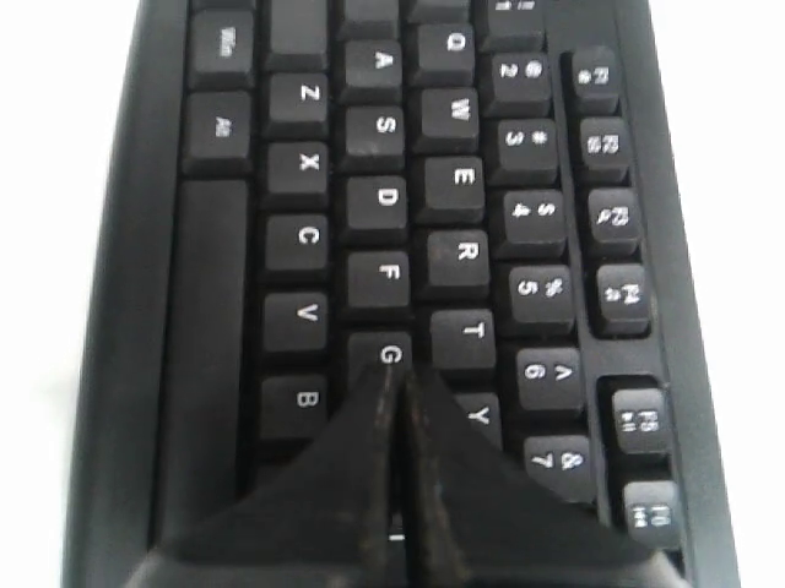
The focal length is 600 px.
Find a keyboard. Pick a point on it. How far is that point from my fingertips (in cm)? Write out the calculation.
Where the fingertips would meet: at (399, 439), depth ≈ 12.0 cm
Keyboard: at (356, 183), depth ≈ 14.8 cm
Ahead = object depth − fingertip depth = 14.8 − 12.0 = 2.8 cm
Right of the fingertips ≈ -1.0 cm
Down from the fingertips ≈ -5.5 cm
Total distance = √(ahead² + right² + down²) = √(2.8² + (-1.0)² + (-5.5)²) = 6.3 cm
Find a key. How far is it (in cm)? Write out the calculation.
Location: (216, 141)
Opposite edges: (216, 93), (216, 174)
Apparent span = 174 − 93 = 81 px
Real span ≈ 2.1 cm
Depth = focal length × real span / apparent span = 600 × 2.1 / 81 = 15.6 cm
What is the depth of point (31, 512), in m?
0.14
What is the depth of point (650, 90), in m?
0.16
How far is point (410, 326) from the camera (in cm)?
14.1
